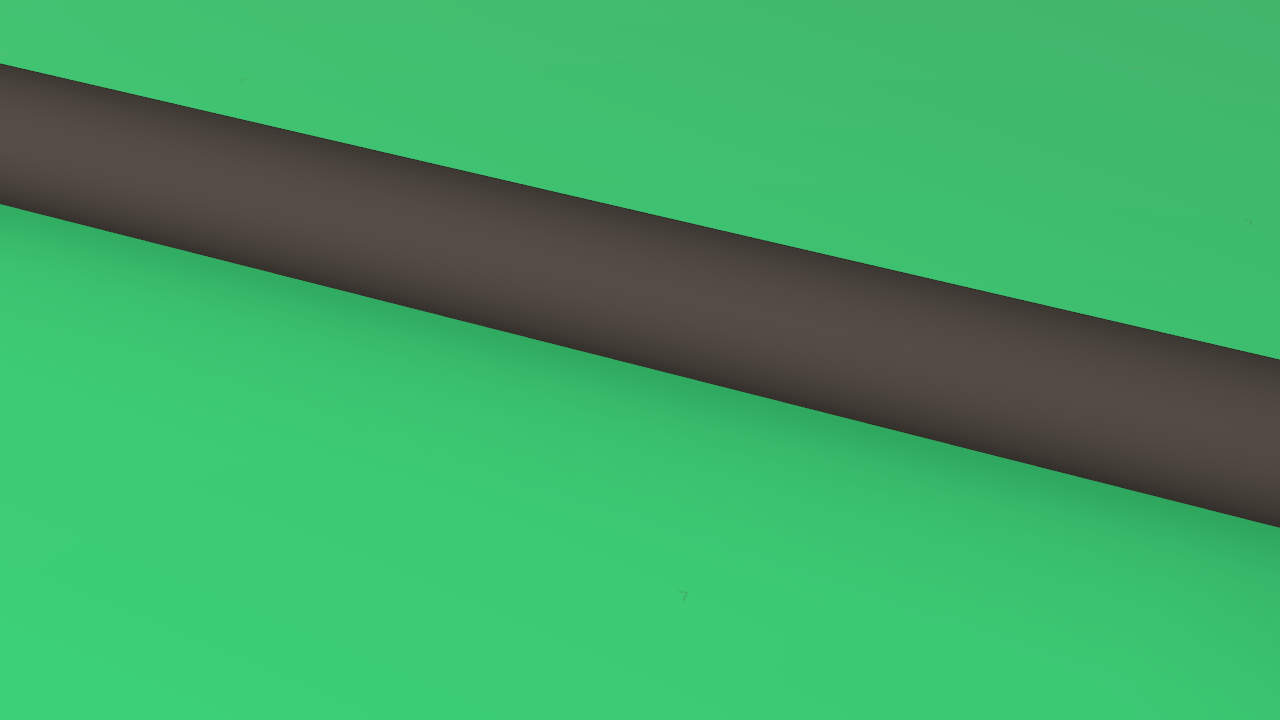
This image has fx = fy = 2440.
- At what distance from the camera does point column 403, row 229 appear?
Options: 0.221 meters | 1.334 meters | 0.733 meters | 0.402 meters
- 0.402 meters
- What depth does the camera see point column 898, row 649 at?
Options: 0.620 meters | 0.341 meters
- 0.341 meters
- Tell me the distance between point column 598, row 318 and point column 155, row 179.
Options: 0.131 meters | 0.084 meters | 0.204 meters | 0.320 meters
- 0.084 meters
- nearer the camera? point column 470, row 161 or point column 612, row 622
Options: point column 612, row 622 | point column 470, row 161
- point column 612, row 622
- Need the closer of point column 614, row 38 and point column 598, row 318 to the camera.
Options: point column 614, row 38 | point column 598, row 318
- point column 598, row 318
